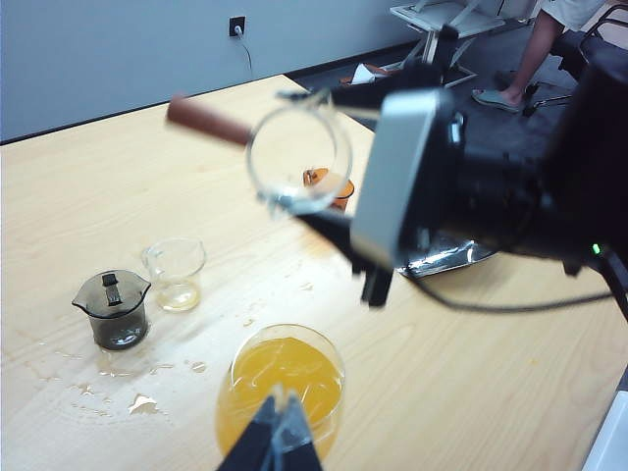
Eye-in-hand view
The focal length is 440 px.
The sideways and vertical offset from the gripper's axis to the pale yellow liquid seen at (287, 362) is 1 in to the left and 5 in down.
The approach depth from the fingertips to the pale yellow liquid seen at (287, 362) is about 5 in.
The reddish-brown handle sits 8 in from the gripper's fingertips.
